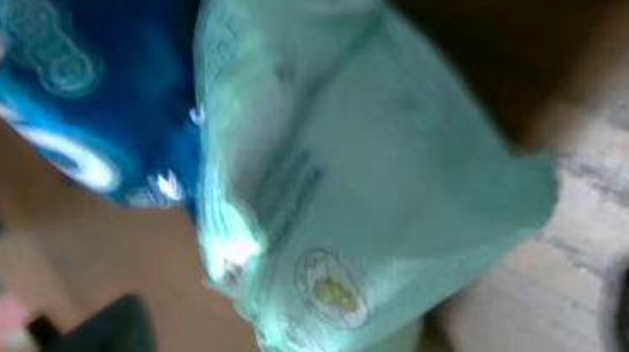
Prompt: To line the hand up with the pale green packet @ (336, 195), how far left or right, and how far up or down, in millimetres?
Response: 4 to the left, then 27 up

